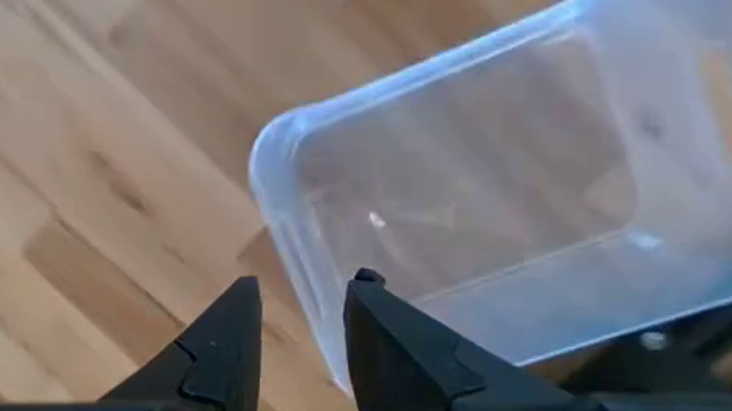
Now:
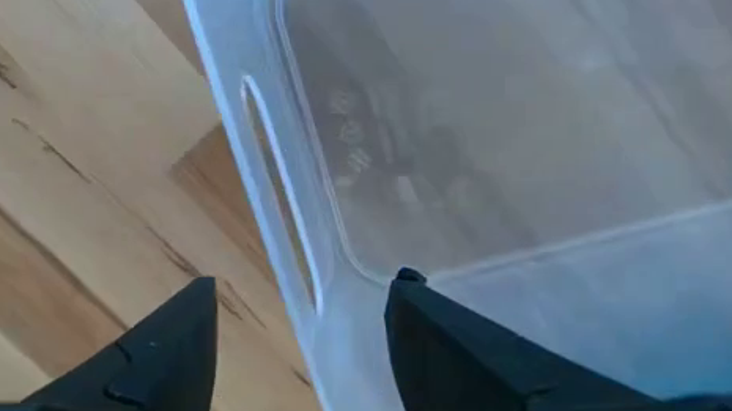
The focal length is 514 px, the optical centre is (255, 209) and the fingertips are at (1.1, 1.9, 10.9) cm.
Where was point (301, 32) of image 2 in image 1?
[308, 178]
